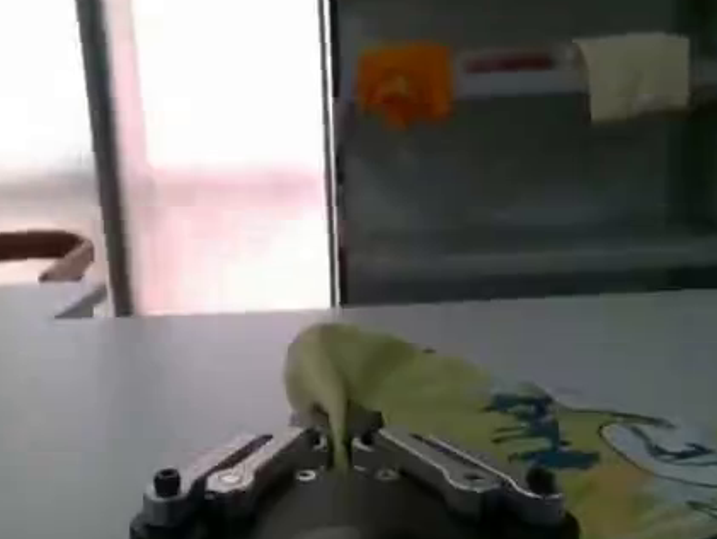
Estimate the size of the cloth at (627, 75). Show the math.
Physical span ≈ 19.7 cm
Edges: (588, 81), (689, 68)
Apparent span = √((689 − 588)² + (81 − 68)²) = 102 px
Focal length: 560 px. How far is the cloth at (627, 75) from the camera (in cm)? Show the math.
Distance from the camera = focal length × physical span / apparent span = 560 × 19.7 / 102 = 108.2 cm
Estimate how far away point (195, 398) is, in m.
0.426
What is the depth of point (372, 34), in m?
1.460
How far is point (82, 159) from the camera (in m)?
1.793
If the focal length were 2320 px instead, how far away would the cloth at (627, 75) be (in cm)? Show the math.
Distance from the camera = focal length × physical span / apparent span = 2320 × 19.7 / 102 = 448.1 cm
